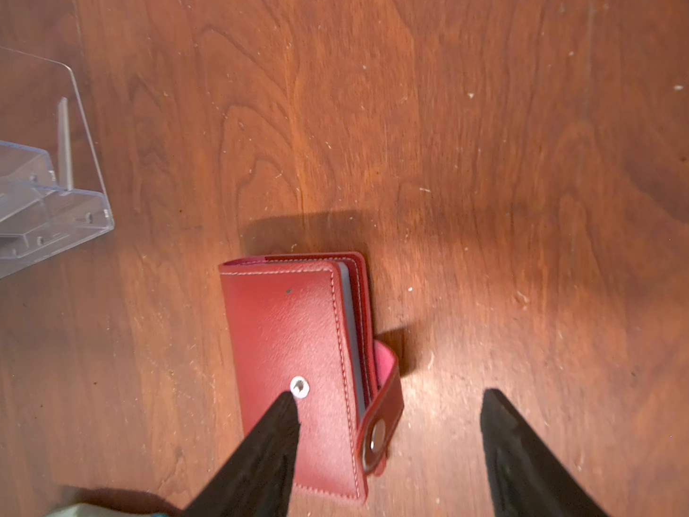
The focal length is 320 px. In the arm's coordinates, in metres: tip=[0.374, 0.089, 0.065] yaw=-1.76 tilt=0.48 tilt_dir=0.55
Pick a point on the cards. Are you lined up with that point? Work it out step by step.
Cards: at (353, 333)
Spot straight below the gripper: (425, 328)
Gap right in the picture ≈ -0.027 m
Gap up in the picture ≈ 0.003 m
Picture right, in the arm's axes = (cos(yaw), sin(yaw)) = (cos(-1.76), sin(-1.76)) = (-0.188, -0.982)
Picture up, in the arm's axes = (-sin(yaw), cos(yaw)) = (0.982, -0.188)
Move = gap right * picture right + gap up * picture up = -0.027 * (-0.188, -0.982) + 0.003 * (0.982, -0.188) = (0.008, 0.026) m
New position = tip + move = (0.374, 0.089) + (0.008, 0.026) = (0.382, 0.115) m
Distance to move = sqrt(0.008^2 + 0.026^2) = 0.027 m
Lined up (within 0.02 m)? 0.027 >= 0.02, so no
